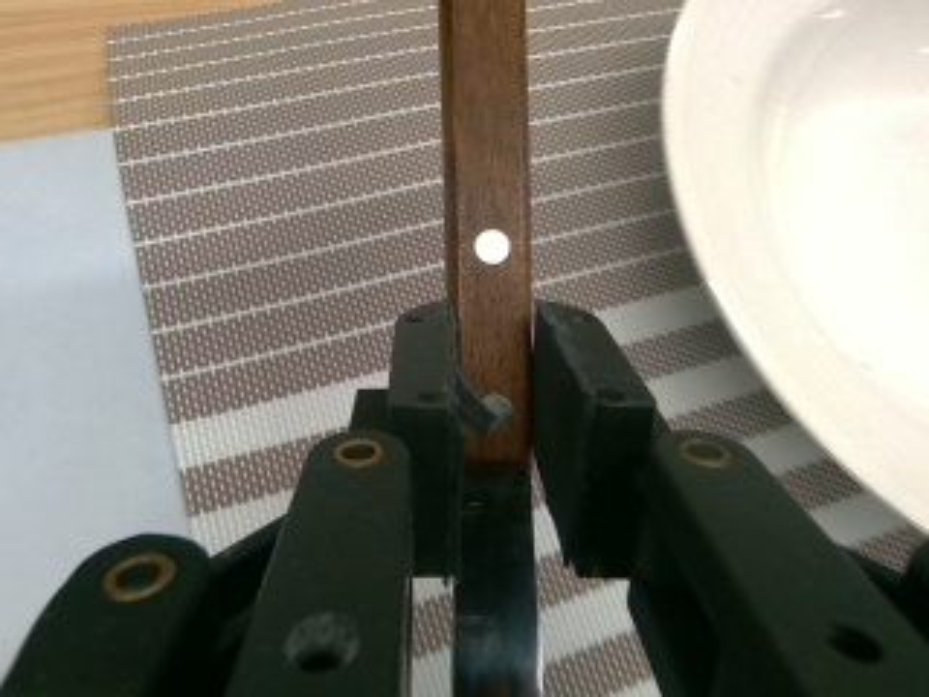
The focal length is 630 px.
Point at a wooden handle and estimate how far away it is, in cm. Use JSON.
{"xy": [486, 297], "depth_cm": 9.8}
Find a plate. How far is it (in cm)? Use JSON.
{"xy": [854, 108], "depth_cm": 19.8}
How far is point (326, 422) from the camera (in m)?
0.157
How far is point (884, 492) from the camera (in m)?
0.131
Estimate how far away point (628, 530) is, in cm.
7.6
